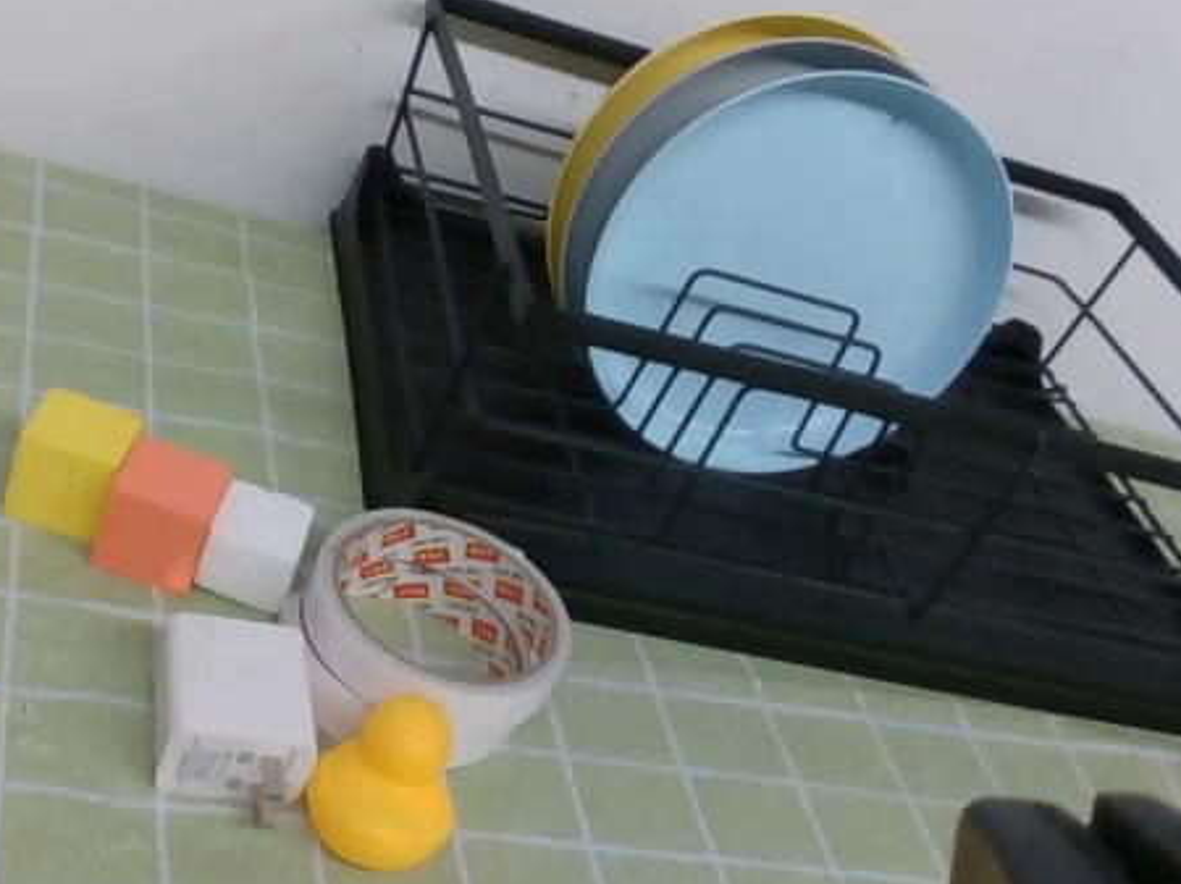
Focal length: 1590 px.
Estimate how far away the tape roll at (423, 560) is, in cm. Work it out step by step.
Real span: about 8.8 cm
Opposite edges: (311, 575), (536, 710)
Span in pixels = sqrt((536 - 311)^2 + (710 - 575)^2) = 262 px
Distance from the camera = focal length * real span / span in pixels = 1590 * 8.8 / 262 = 53.4 cm
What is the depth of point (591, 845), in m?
0.534
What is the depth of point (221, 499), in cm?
55.2
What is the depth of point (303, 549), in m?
0.563
